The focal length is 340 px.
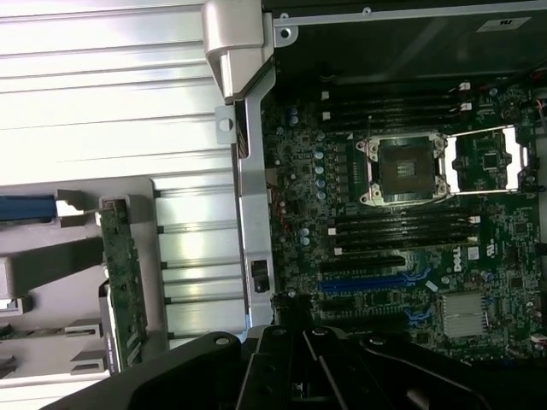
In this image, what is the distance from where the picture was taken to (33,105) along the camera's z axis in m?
0.364

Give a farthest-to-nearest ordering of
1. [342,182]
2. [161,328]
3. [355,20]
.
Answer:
[161,328] > [342,182] > [355,20]

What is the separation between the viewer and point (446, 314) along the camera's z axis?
0.351m

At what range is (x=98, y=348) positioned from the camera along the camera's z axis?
1.193 feet

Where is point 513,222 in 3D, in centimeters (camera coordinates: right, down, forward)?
(25.8, 1.4, 35.6)

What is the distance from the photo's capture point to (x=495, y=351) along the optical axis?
0.361 m

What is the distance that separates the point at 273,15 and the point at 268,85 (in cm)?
4.0

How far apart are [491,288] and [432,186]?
12.8 centimetres

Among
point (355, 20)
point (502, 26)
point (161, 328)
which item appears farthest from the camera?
point (161, 328)

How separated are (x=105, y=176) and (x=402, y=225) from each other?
324 mm

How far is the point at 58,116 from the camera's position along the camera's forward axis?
0.364 meters

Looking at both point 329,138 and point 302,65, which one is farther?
point 329,138

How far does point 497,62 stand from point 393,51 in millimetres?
130

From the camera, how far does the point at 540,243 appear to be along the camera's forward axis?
0.356 m

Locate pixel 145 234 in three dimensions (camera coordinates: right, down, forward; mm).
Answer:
(-138, 27, 364)

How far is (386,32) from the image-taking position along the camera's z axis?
22.5 centimetres

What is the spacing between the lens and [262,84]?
0.705ft

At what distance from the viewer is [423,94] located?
13.68 inches

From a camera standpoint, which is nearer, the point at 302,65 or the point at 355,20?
the point at 355,20

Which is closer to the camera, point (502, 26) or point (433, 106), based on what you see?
point (502, 26)

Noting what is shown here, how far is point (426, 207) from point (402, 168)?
0.159 ft

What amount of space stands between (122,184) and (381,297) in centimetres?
30.3

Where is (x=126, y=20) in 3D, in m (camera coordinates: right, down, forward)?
(-0.158, -0.204, 0.360)
